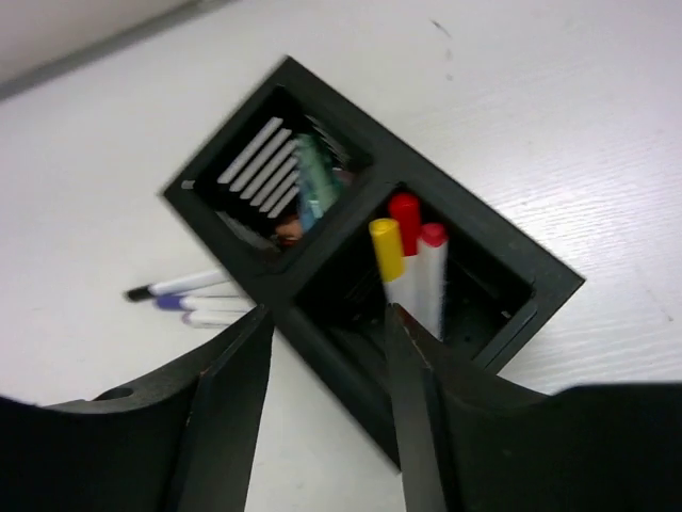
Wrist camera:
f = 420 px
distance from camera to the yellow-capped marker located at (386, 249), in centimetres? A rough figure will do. 20 centimetres
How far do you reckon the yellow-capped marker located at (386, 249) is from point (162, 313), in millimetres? 253 millimetres
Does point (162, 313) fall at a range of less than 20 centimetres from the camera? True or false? False
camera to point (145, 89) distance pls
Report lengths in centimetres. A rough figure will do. 44 centimetres
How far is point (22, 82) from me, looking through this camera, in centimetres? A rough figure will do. 51 centimetres
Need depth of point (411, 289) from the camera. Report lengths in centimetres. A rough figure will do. 21 centimetres
